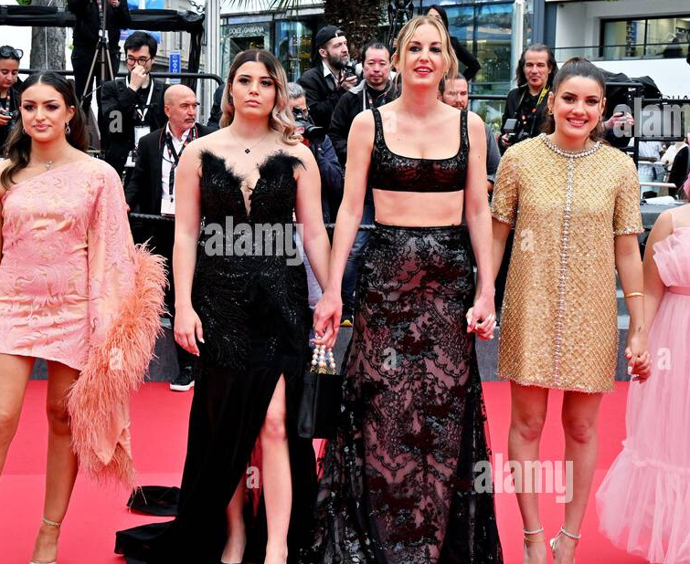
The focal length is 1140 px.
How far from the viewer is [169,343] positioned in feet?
25.4

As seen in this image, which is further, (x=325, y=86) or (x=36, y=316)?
(x=325, y=86)

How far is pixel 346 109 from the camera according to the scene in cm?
742

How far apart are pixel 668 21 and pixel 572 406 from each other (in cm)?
2794

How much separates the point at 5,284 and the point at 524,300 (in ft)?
6.08

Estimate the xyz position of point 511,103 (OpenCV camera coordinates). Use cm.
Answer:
(120, -129, 836)

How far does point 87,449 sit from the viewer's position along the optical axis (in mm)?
3926

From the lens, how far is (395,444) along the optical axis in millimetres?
4144

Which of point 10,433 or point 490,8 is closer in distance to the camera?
point 10,433

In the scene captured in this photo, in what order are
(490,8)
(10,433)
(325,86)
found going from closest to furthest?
(10,433) < (325,86) < (490,8)

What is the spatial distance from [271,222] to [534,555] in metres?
1.53

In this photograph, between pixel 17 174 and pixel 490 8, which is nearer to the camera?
pixel 17 174

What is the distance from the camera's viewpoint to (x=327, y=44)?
25.9ft

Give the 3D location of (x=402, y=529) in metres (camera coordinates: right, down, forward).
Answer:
(0.21, 0.89, 4.14)

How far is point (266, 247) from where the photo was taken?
4143mm

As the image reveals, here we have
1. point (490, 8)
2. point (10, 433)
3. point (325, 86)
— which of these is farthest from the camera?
point (490, 8)

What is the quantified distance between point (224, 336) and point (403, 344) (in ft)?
2.14

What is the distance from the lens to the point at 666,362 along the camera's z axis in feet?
14.2

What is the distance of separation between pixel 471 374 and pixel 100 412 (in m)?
1.35

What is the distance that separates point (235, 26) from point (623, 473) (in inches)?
1289

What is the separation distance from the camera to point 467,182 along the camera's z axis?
417 cm

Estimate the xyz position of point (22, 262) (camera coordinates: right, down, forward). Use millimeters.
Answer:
(-1126, -69, 3909)

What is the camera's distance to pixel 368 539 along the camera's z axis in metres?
4.14
